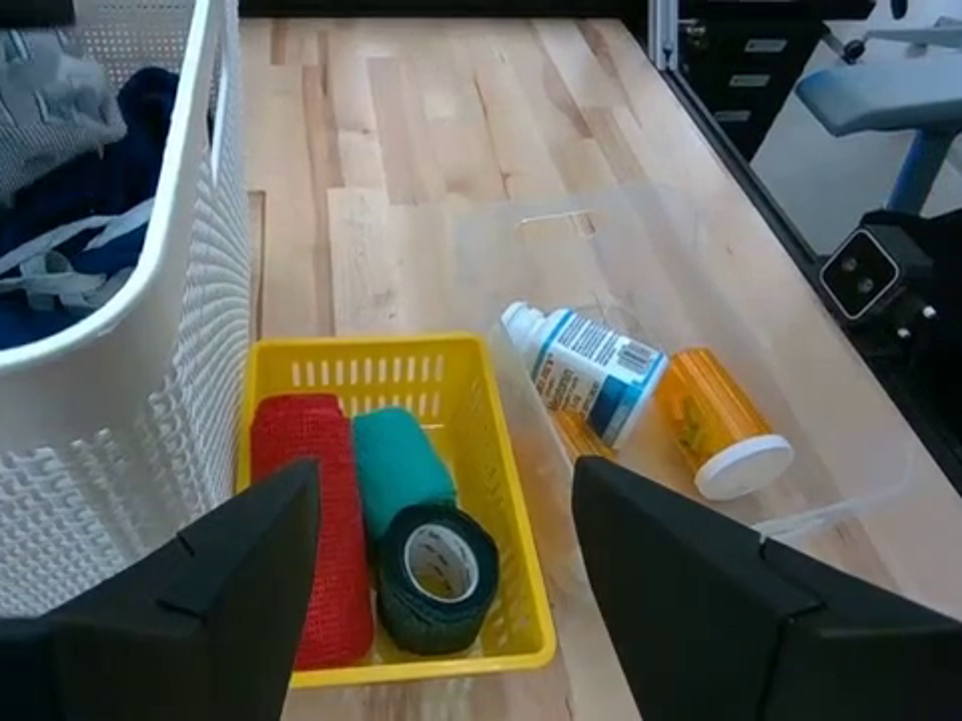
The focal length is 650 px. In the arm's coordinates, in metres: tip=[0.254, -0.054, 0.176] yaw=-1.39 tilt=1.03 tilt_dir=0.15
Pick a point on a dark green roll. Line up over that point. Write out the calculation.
Dark green roll: at (433, 577)
Where the gripper would land: below the image
Offset right in the image ≈ 0.013 m
Offset up in the image ≈ 0.045 m
Image right, in the arm's axes = (cos(yaw), sin(yaw)) = (cos(-1.39), sin(-1.39)) = (0.180, -0.984)
Image up, in the arm's axes = (-sin(yaw), cos(yaw)) = (0.984, 0.180)
Move = offset right * image right + offset up * image up = 0.013 * (0.180, -0.984) + 0.045 * (0.984, 0.180) = (0.047, -0.005) m
Goal = tip + move = (0.254, -0.054) + (0.047, -0.005) = (0.301, -0.059) m
Length of the move = sqrt(0.047^2 + (-0.005)^2) = 0.047 m
Lined up before the move (within 0.02 m)? 0.047 >= 0.02, so no
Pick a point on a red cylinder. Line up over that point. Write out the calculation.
Red cylinder: at (341, 571)
Where the gripper would land: below the image
Offset right in the image ≈ -0.023 m
Offset up in the image ≈ 0.044 m
Image right, in the arm's axes = (cos(yaw), sin(yaw)) = (cos(-1.39), sin(-1.39)) = (0.180, -0.984)
Image up, in the arm's axes = (-sin(yaw), cos(yaw)) = (0.984, 0.180)
Move = offset right * image right + offset up * image up = -0.023 * (0.180, -0.984) + 0.044 * (0.984, 0.180) = (0.039, 0.031) m
Goal = tip + move = (0.254, -0.054) + (0.039, 0.031) = (0.293, -0.023) m
Length of the move = sqrt(0.039^2 + 0.031^2) = 0.050 m
Lined up before the move (within 0.02 m)? 0.050 >= 0.02, so no
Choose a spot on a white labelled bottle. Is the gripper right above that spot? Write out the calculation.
White labelled bottle: at (592, 371)
Where the gripper would land: below the image
Offset right in the image ≈ 0.096 m
Offset up in the image ≈ 0.149 m
Image right, in the arm's axes = (cos(yaw), sin(yaw)) = (cos(-1.39), sin(-1.39)) = (0.180, -0.984)
Image up, in the arm's axes = (-sin(yaw), cos(yaw)) = (0.984, 0.180)
Move = offset right * image right + offset up * image up = 0.096 * (0.180, -0.984) + 0.149 * (0.984, 0.180) = (0.164, -0.068) m
Goal = tip + move = (0.254, -0.054) + (0.164, -0.068) = (0.418, -0.122) m
Length of the move = sqrt(0.164^2 + (-0.068)^2) = 0.178 m
Lined up (within 0.02 m)? 0.178 >= 0.02, so no
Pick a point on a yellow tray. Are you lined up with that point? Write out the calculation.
Yellow tray: at (518, 511)
Where the gripper would land: below the image
Offset right in the image ≈ 0.048 m
Offset up in the image ≈ 0.068 m
Image right, in the arm's axes = (cos(yaw), sin(yaw)) = (cos(-1.39), sin(-1.39)) = (0.180, -0.984)
Image up, in the arm's axes = (-sin(yaw), cos(yaw)) = (0.984, 0.180)
Move = offset right * image right + offset up * image up = 0.048 * (0.180, -0.984) + 0.068 * (0.984, 0.180) = (0.076, -0.035) m
Goal = tip + move = (0.254, -0.054) + (0.076, -0.035) = (0.330, -0.089) m
Length of the move = sqrt(0.076^2 + (-0.035)^2) = 0.084 m
Lined up (within 0.02 m)? 0.084 >= 0.02, so no
